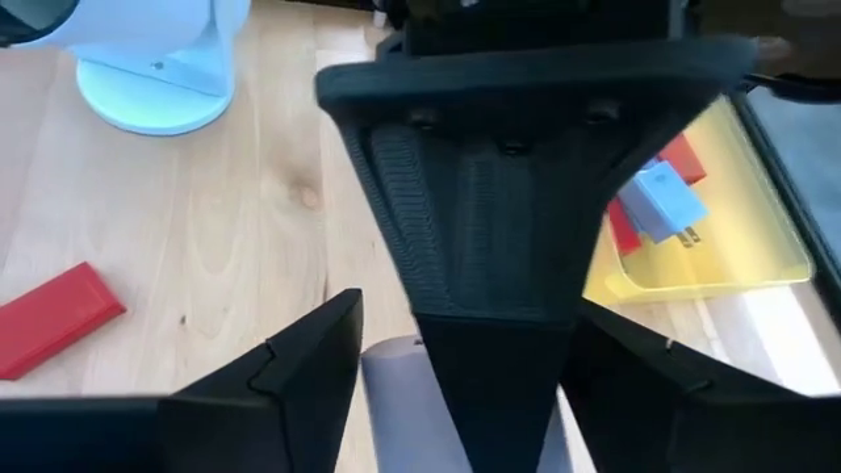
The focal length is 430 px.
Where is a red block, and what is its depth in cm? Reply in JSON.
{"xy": [66, 309], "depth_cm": 23.8}
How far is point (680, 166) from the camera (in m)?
0.40
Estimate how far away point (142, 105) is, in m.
0.31
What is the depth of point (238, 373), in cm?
6.4
